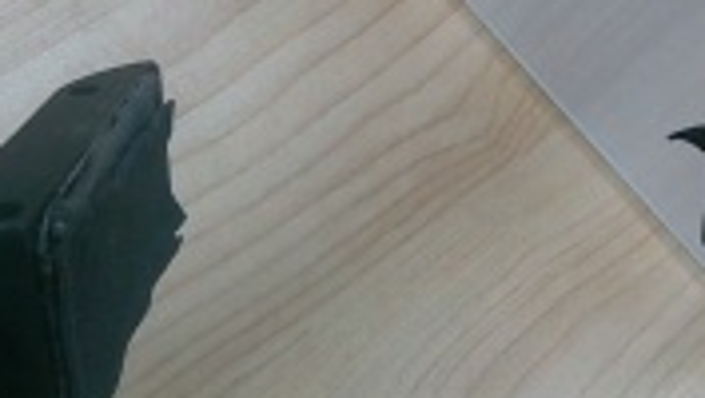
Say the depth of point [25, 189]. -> Roughly 7.8 cm
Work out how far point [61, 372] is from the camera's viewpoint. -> Roughly 7.7 cm
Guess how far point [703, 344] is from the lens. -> Roughly 20.2 cm
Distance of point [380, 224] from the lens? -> Roughly 19.6 cm
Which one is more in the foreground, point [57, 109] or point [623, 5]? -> Point [57, 109]
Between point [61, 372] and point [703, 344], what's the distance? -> Roughly 16.6 cm
